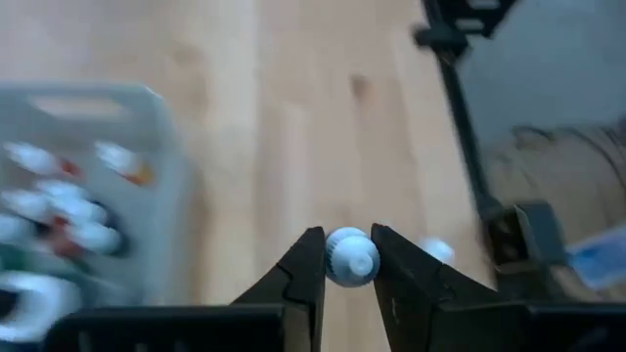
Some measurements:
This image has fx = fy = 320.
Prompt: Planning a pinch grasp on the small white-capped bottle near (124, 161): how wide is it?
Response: 18 mm

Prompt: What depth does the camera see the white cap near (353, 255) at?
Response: 87 mm

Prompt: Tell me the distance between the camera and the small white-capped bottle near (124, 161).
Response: 236 mm

